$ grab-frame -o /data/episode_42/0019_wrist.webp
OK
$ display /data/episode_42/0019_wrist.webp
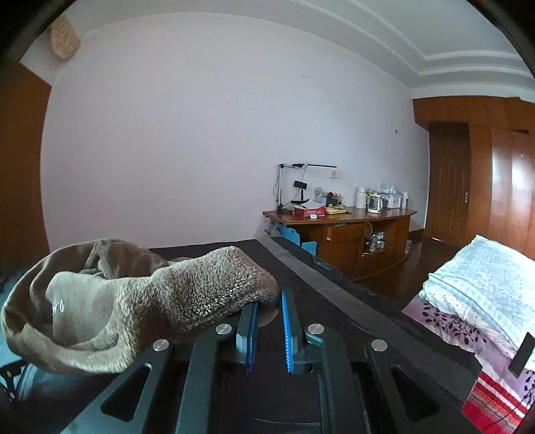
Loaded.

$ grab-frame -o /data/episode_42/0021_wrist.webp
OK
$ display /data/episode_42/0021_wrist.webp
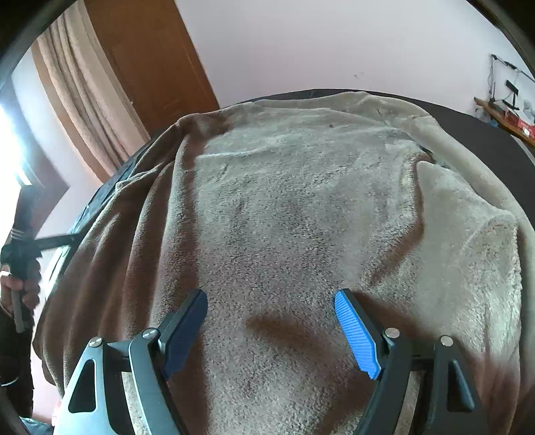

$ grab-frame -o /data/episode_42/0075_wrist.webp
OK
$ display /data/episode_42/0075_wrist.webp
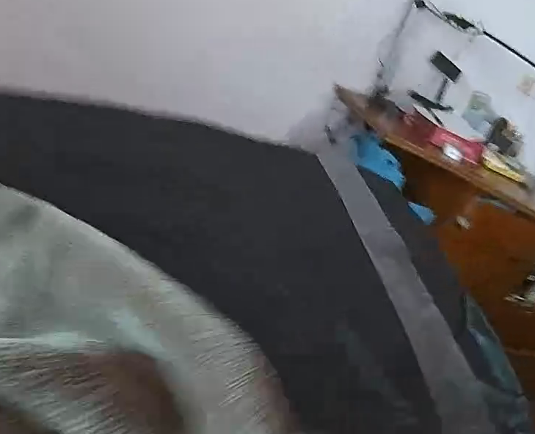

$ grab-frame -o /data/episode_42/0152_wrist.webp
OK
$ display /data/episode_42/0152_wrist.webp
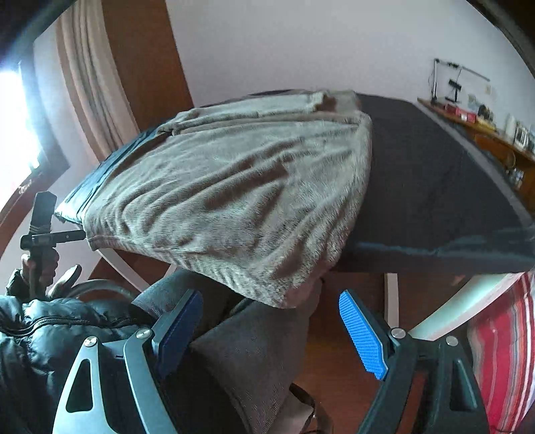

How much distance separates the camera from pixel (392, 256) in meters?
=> 0.15 m
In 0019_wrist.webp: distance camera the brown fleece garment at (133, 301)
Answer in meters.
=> 0.09 m
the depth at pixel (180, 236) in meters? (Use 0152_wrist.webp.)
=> 0.17 m
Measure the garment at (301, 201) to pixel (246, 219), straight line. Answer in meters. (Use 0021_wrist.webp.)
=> 0.05 m
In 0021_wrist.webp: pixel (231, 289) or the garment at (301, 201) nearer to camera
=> Pixel (231, 289)
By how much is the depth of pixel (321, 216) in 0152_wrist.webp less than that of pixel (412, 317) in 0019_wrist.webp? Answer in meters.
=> 0.45 m
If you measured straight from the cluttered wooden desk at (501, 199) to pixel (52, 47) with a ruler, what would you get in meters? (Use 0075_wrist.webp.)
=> 1.54 m
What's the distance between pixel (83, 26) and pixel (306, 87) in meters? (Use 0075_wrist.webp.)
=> 0.79 m
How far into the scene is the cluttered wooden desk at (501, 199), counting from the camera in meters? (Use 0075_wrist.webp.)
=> 1.34 m
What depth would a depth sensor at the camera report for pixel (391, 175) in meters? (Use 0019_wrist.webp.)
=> 2.52 m
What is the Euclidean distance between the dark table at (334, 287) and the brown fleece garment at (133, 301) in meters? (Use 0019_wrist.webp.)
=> 0.41 m
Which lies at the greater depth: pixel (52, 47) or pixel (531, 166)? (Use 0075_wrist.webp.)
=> Pixel (531, 166)
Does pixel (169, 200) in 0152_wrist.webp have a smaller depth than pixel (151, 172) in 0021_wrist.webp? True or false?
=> True
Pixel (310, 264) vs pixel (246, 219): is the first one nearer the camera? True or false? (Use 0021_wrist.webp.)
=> True
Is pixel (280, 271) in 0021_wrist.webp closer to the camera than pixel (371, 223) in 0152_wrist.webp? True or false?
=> True
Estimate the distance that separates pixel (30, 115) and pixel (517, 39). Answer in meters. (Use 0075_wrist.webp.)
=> 1.82 m
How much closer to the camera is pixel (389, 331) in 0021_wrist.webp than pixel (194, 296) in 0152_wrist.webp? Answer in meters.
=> 0.03 m
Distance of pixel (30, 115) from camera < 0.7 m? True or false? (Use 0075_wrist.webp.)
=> True
